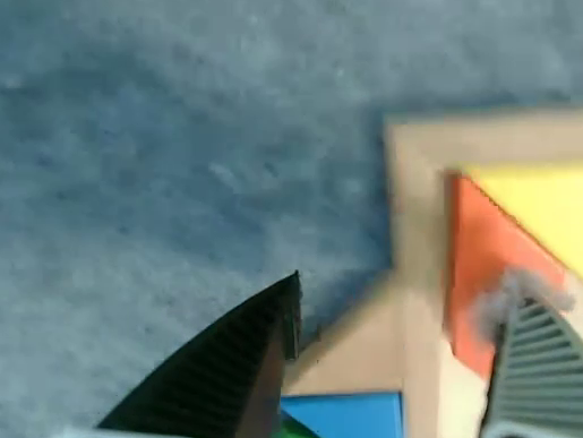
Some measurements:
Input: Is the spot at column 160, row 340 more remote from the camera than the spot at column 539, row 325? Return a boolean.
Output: true
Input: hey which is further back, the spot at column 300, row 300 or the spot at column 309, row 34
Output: the spot at column 300, row 300
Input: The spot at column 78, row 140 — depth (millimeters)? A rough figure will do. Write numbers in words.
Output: one hundred thirteen millimetres
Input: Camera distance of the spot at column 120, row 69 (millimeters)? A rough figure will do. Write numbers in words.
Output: one hundred five millimetres
